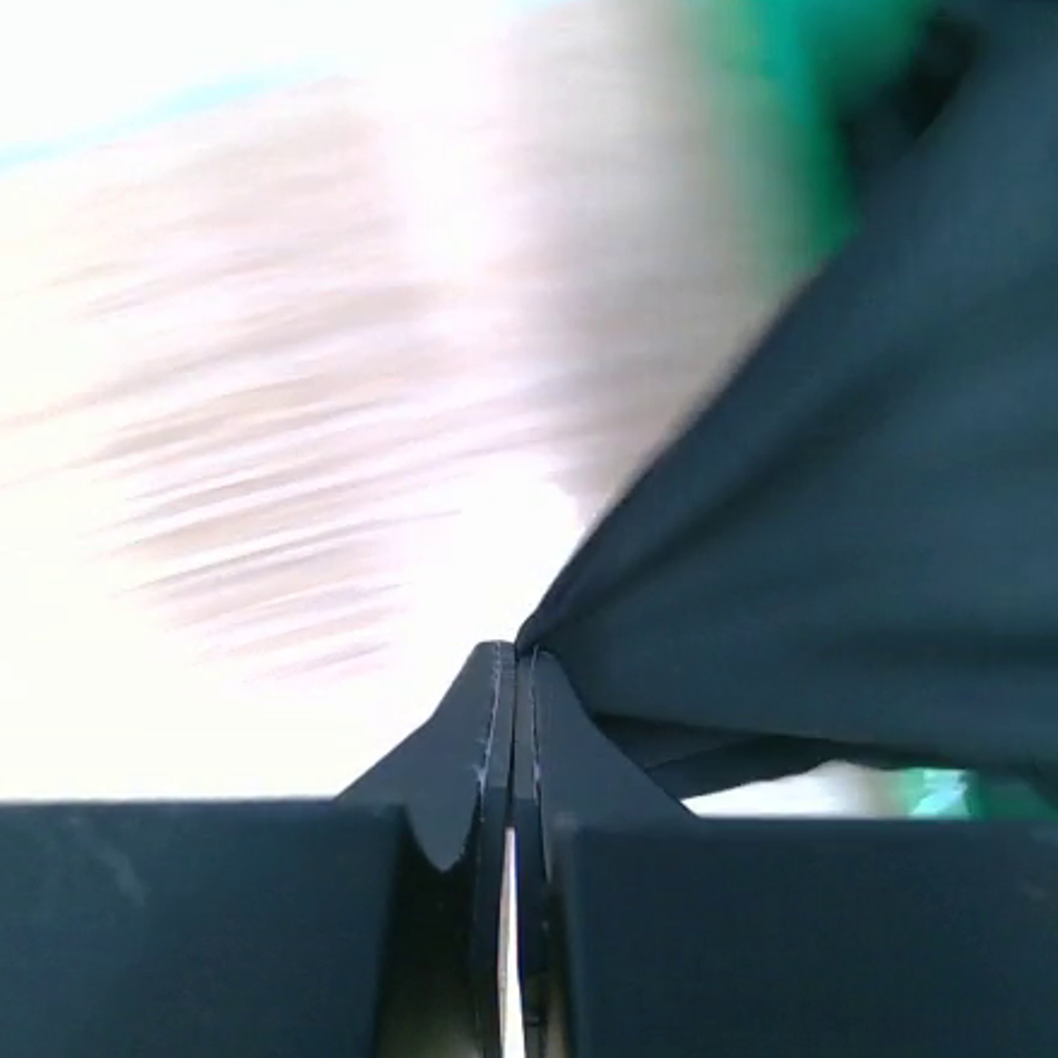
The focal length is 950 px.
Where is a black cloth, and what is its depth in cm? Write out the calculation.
Pixel: (970, 527)
Opposite edges: (908, 66), (908, 765)
Span in pixels = 765 - 66 = 699 px
Real span ~ 23.3 cm
Distance from the camera = focal length * real span / span in pixels = 950 * 23.3 / 699 = 31.7 cm
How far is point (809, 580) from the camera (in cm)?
28.9
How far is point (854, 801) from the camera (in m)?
0.353
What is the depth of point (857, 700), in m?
0.293
